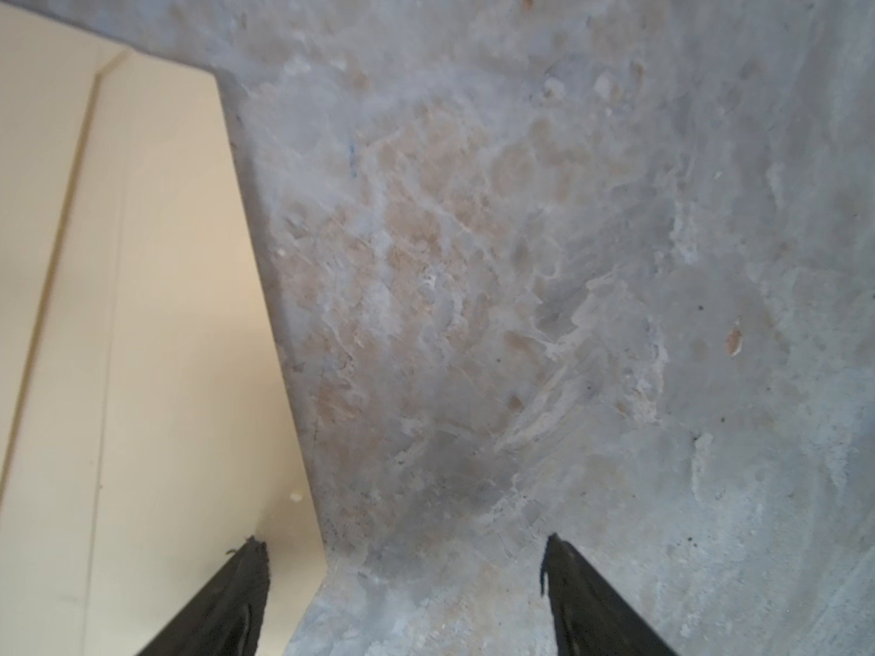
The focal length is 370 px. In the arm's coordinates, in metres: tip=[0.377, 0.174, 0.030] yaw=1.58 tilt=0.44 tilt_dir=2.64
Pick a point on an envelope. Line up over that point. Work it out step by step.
Envelope: at (100, 456)
Where the gripper would land: (389, 534)
Offset right in the picture ≈ -0.070 m
Offset up in the picture ≈ 0.029 m
Picture right, in the arm's axes = (cos(yaw), sin(yaw)) = (cos(1.58), sin(1.58)) = (-0.009, 1.000)
Picture up, in the arm's axes = (-sin(yaw), cos(yaw)) = (-1.000, -0.009)
Move = offset right · picture right + offset up · picture up = -0.070 · (-0.009, 1.000) + 0.029 · (-1.000, -0.009) = (-0.028, -0.070) m
New position = tip + move = (0.377, 0.174) + (-0.028, -0.070) = (0.349, 0.104) m
Distance to move = √((-0.028)² + (-0.070)²) = 0.075 m
Lined up already (within 0.02 m)? 0.075 ≥ 0.02, so no
